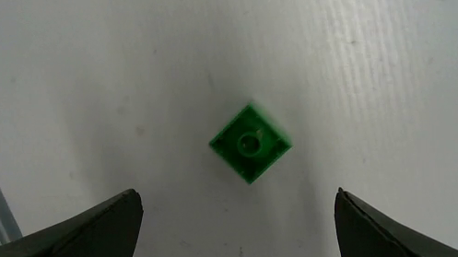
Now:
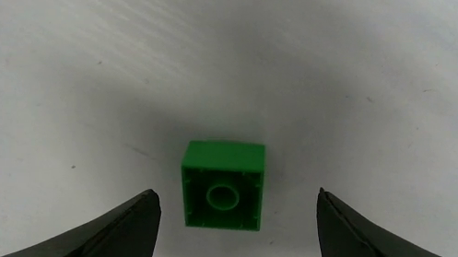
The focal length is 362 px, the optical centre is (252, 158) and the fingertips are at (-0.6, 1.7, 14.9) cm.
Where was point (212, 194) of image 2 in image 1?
[241, 143]
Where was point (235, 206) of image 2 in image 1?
[258, 153]
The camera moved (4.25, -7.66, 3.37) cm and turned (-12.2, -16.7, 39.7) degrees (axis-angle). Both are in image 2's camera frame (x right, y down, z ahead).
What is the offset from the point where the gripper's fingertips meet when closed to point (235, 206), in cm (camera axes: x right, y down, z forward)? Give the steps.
In image 1: (258, 153)
Lens distortion: small
With the camera's turn undone = (258, 153) rotated by (12.2, 16.7, -39.7) degrees = (328, 38)
Parallax in y = 38 - 206 = -168 px
Pixels from centre = 38 - 158 = -120 px
Depth = (focal length * move down - pixels from centre * move ahead) / parallax = (362 * (-7.66) - (-120) * 3.37) / (-168) = (-2772.92 - (-404.4)) / (-168) = -2368.52 / (-168) = 14.1 cm
Right of the camera = (x - centre x) * depth / focal length = (235 - 252) * 14.1 / 362 = -0.7 cm
Down from the camera = (y - centre y) * depth / focal length = (206 - 158) * 14.1 / 362 = 1.9 cm
From the fingertips = (right, down, depth) - fingertips = (-0.7, 1.9, 14.1) - (-0.6, 1.7, 14.9) = (-0.1, 0.2, -0.8) cm
Between the fingers? yes
